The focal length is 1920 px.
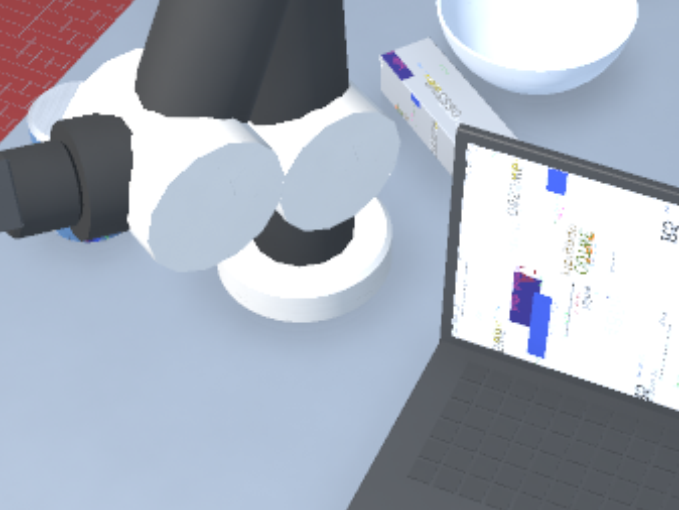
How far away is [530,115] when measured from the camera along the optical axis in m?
1.59

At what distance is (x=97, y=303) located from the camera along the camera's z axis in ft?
4.79

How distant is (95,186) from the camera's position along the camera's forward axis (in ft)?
3.94

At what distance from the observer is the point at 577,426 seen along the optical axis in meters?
1.35

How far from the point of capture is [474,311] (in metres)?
1.38

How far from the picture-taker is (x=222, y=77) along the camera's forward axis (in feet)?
3.97

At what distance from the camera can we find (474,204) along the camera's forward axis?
51.81 inches

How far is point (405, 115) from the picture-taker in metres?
1.58

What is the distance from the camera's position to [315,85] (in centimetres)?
130.4
